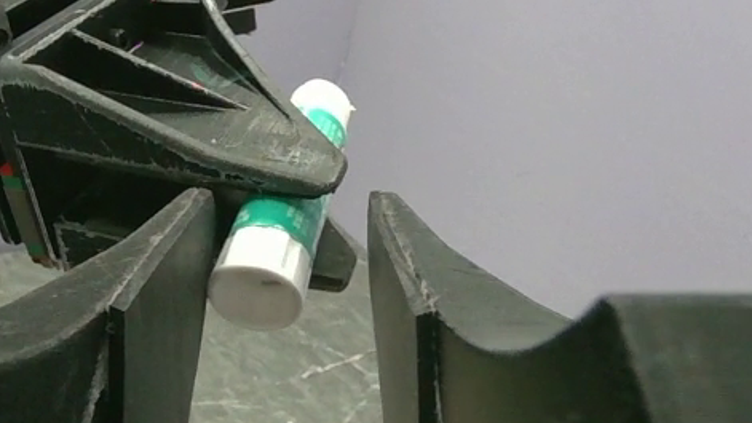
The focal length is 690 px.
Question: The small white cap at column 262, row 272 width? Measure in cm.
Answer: I'd say 1.9 cm.

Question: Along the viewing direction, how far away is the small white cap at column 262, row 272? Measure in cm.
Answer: Close to 13.4 cm.

